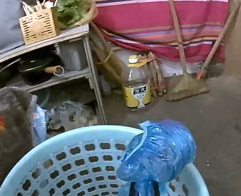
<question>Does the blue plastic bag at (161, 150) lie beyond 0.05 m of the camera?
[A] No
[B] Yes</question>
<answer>[B] Yes</answer>
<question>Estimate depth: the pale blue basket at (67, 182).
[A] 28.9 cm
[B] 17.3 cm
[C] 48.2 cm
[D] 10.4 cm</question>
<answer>[A] 28.9 cm</answer>
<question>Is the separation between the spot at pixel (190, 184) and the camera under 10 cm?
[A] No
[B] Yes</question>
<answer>[A] No</answer>
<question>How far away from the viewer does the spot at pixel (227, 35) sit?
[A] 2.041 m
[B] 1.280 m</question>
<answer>[B] 1.280 m</answer>
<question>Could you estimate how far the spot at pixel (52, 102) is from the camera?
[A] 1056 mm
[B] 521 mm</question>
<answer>[A] 1056 mm</answer>
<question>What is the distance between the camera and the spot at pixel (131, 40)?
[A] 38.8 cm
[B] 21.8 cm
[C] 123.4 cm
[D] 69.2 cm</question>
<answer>[C] 123.4 cm</answer>
